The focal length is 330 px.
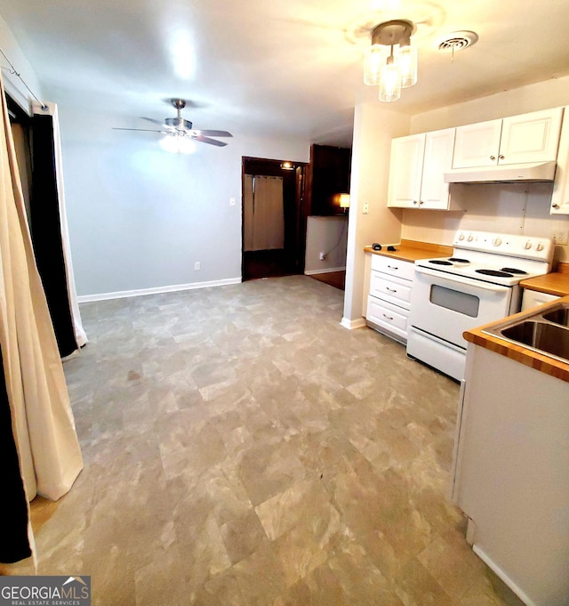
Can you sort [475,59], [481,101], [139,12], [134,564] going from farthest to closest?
[481,101], [475,59], [139,12], [134,564]

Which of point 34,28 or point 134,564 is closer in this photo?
point 134,564

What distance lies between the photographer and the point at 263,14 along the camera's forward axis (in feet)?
5.93

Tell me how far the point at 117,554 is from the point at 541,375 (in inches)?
66.4

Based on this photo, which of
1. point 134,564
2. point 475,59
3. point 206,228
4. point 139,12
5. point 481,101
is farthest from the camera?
point 206,228

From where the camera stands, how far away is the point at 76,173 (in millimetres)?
4070

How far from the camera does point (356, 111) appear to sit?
3271mm

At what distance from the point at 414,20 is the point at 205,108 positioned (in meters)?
2.48

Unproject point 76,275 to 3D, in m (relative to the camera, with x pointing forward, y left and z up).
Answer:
(4.32, 2.76, 0.36)

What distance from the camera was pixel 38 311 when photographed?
1.59 m

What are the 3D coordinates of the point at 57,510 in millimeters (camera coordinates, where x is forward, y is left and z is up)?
(1486, 1033, -942)

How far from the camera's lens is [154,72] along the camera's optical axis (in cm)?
266

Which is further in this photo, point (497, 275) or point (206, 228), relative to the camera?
point (206, 228)

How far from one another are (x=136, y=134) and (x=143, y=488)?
14.1 feet

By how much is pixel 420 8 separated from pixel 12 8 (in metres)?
2.26

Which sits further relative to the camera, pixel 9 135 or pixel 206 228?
pixel 206 228

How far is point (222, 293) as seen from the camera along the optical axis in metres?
4.93

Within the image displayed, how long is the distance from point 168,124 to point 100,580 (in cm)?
376

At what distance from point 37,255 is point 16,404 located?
1.85 m

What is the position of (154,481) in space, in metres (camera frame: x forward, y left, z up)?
(1.65, 0.66, -0.90)

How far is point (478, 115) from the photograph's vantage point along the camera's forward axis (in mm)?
2957

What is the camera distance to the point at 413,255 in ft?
10.4

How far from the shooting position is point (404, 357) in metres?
3.03
